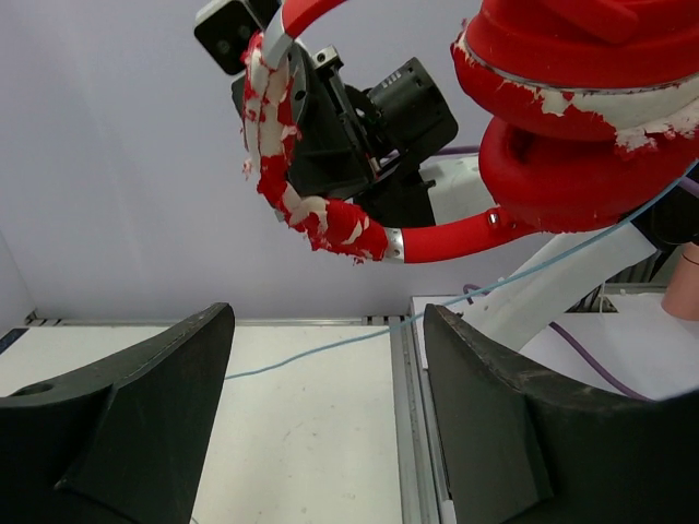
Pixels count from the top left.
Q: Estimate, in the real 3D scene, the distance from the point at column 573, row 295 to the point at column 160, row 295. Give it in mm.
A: 704 millimetres.
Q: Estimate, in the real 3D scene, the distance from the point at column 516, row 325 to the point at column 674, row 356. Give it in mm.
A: 396 millimetres.
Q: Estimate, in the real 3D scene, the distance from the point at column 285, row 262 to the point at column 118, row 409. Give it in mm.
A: 700 millimetres.
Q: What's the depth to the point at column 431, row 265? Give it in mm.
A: 770 millimetres.
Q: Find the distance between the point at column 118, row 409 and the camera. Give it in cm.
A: 7.7 centimetres.
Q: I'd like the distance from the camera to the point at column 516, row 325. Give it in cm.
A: 44.2 centimetres.
